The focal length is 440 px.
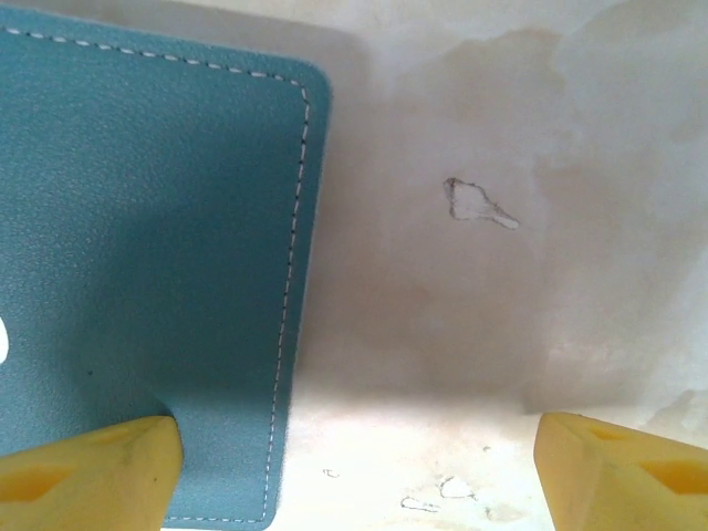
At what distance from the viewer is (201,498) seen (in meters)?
0.101

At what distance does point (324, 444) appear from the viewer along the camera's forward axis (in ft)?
0.327

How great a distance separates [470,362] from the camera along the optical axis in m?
0.094

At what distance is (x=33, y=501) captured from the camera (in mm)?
59

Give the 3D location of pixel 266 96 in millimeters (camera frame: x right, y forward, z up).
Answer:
(-14, 70, 28)

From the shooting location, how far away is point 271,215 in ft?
0.254

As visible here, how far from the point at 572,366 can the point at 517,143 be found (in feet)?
0.171

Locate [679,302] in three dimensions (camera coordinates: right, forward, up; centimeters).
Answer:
(7.0, 9.3, -0.7)

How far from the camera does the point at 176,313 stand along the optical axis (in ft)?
0.271

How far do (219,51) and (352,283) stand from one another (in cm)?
4.6

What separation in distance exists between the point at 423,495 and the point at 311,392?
0.042 m

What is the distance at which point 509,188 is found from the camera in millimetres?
81

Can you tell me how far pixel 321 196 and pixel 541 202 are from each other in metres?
0.042

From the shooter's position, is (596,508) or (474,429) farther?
(474,429)

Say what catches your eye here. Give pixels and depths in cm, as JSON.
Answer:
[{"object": "teal cover", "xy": [144, 210], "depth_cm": 7.5}]

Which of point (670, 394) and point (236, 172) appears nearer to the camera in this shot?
point (236, 172)

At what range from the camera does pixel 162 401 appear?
3.53 inches

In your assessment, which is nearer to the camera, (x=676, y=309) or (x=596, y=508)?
(x=596, y=508)
